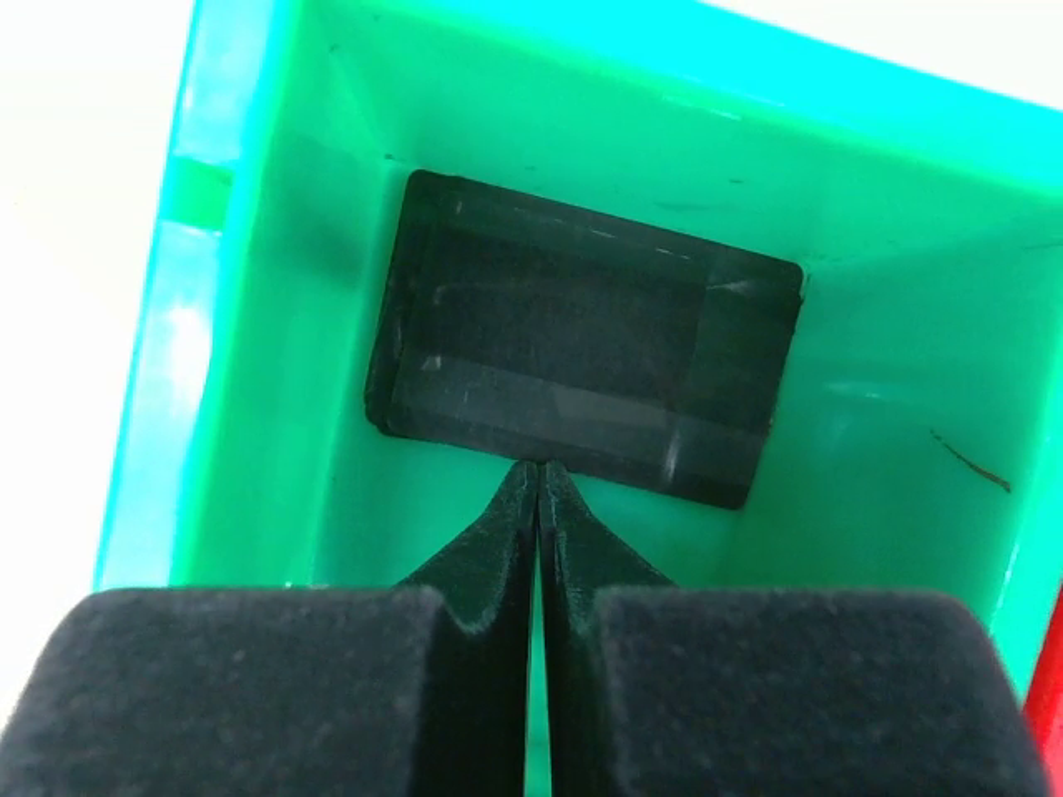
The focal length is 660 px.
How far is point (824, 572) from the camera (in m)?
0.124
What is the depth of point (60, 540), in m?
0.145
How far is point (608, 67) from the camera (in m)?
0.076
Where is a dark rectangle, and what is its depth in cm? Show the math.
Position in the image: (610, 347)
Opposite edges: (384, 297), (777, 383)
Apparent size = √((777 - 384)² + (383 - 297)²) = 402 px
Real size ≈ 9.3 cm
Depth = focal length × real size / apparent size = 660 × 9.3 / 402 = 15.3 cm
